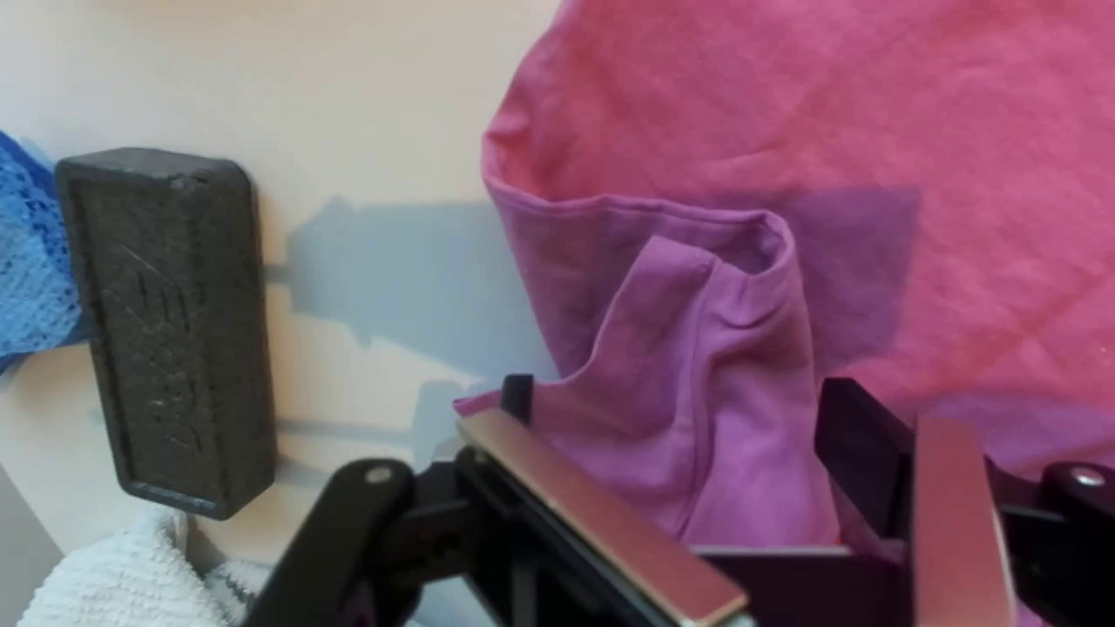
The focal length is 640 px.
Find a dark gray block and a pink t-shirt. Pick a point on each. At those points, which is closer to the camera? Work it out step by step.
Dark gray block: at (173, 331), depth ≈ 20.6 cm
Pink t-shirt: at (757, 348), depth ≈ 16.6 cm
Comparison: 16.6 < 20.6
Answer: pink t-shirt
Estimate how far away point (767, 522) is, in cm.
16.6
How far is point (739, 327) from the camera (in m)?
0.16
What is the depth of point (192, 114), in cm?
20.9
